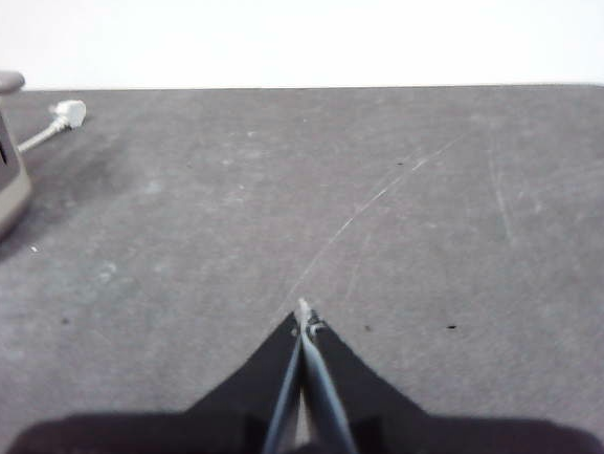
How much further from the camera does point (196, 152) appear to be than point (297, 290)? Measure in centimeters.
21.1
Along the viewing direction, how far away is point (293, 352)? Measure in centimeters.
10.4
How far is it from point (297, 290) over to point (545, 101)? Measure in centimeters.
53.6
how far is it point (293, 352) to point (196, 152)
Measure in centimeters.
46.8
dist point (545, 98) to point (126, 37)? Measure in centimeters.
63.0
